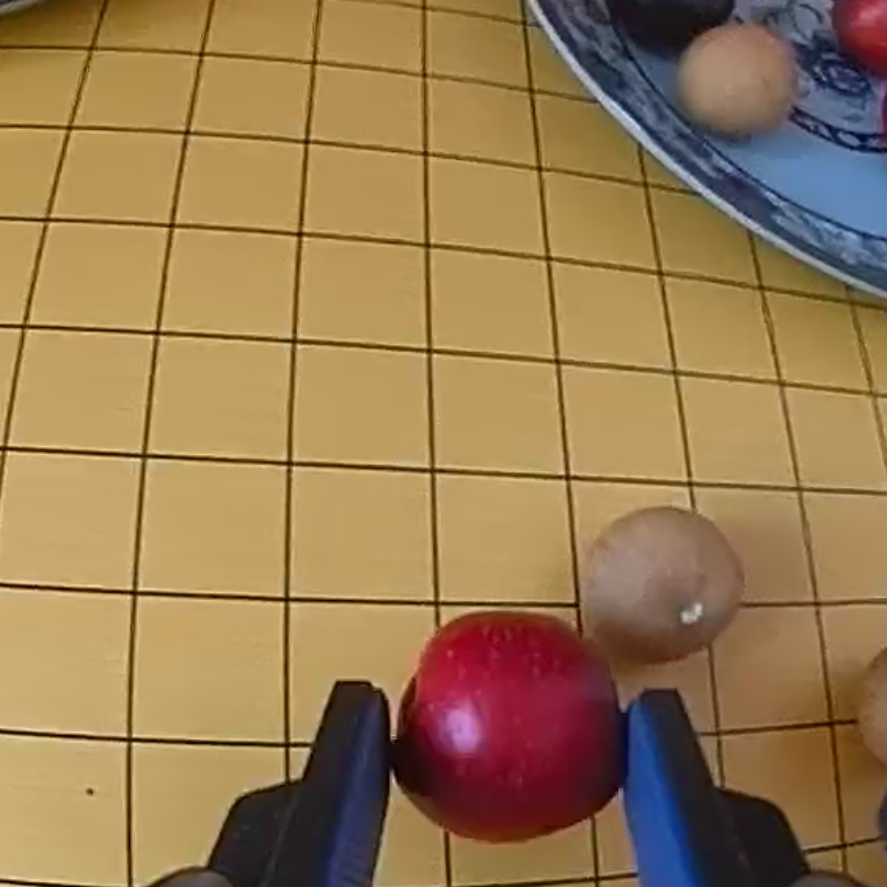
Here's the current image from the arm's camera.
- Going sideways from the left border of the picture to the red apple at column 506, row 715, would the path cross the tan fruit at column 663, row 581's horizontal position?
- No.
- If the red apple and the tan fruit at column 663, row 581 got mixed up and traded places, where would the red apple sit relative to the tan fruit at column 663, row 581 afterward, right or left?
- Right.
